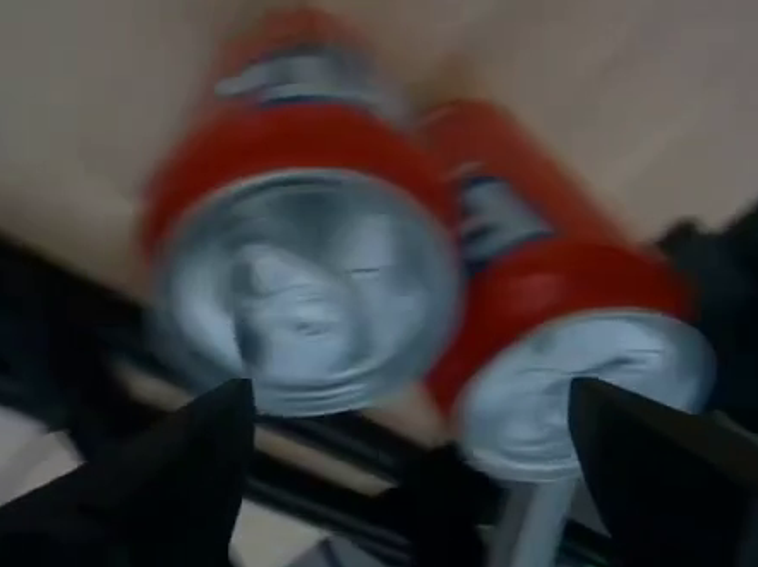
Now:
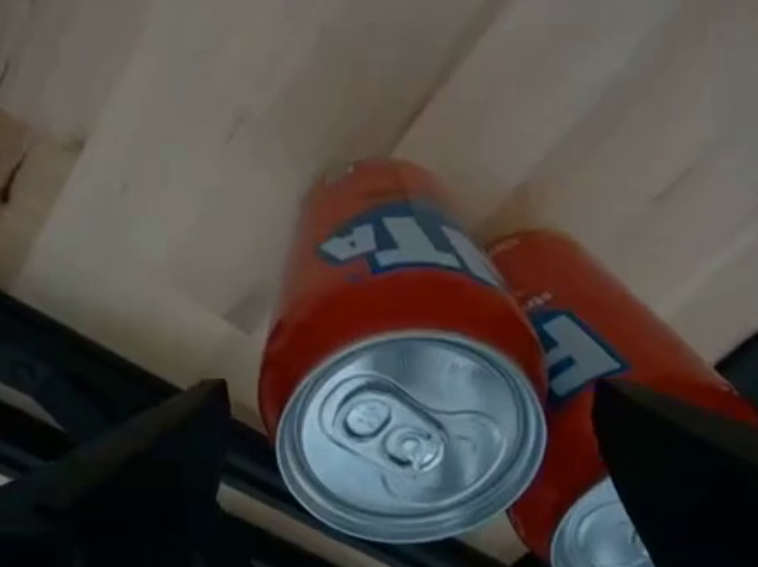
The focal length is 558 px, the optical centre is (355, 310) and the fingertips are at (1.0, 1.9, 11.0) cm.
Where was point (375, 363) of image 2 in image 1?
[270, 215]
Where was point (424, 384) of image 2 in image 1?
[326, 240]
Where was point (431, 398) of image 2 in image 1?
[332, 256]
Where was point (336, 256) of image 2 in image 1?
[229, 91]
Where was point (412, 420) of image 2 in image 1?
[309, 281]
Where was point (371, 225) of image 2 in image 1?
[272, 63]
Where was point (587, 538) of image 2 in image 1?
[495, 409]
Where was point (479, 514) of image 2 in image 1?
[385, 385]
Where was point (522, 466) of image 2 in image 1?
[433, 333]
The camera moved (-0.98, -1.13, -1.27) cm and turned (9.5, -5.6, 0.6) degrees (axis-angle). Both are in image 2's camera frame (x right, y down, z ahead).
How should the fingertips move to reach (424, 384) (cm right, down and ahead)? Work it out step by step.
Match in image 1: (326, 240)
Lens distortion: small
Without the rotation = (326, 240) rotated by (-9.5, 5.6, -0.6) degrees = (380, 333)
Parallax in y = 333 − 384 = -51 px
Pixels from centre = 333 − 310 = 23 px
Depth = (focal length × move down − pixels from centre × move ahead) ÷ parallax = (558 × (-1.13) − 23 × (-1.27)) ÷ (-51) = (-630.54 − (-29.21)) ÷ (-51) = -601.33 ÷ (-51) = 11.8 cm
Right of the camera = (x − centre x) × depth ÷ focal length = (424 − 355) × 11.8 ÷ 558 = 1.5 cm
Down from the camera = (y − centre y) × depth ÷ focal length = (384 − 310) × 11.8 ÷ 558 = 1.6 cm
Offset = (right, down, depth) − fingertips = (1.5, 1.6, 11.8) − (1.0, 1.9, 11.0) = (0.5, -0.3, 0.8) cm
Would closing now pinch that exact spot? maybe
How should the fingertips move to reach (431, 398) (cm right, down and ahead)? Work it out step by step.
Match in image 1: (332, 256)
Lens distortion: small
Without the rotation = (332, 256) rotated by (-9.5, 5.6, -0.6) degrees = (387, 349)
Parallax in y = 349 − 398 = -49 px
Pixels from centre = 349 − 310 = 39 px
Depth = (focal length × move down − pixels from centre × move ahead) ÷ parallax = (558 × (-1.13) − 39 × (-1.27)) ÷ (-49) = (-630.54 − (-49.53)) ÷ (-49) = -581.01 ÷ (-49) = 11.9 cm
Right of the camera = (x − centre x) × depth ÷ focal length = (431 − 355) × 11.9 ÷ 558 = 1.6 cm
Down from the camera = (y − centre y) × depth ÷ focal length = (398 − 310) × 11.9 ÷ 558 = 1.9 cm
Offset = (right, down, depth) − fingertips = (1.6, 1.9, 11.9) − (1.0, 1.9, 11.0) = (0.6, 0.0, 0.9) cm
Would closing now pinch that exact spot? maybe
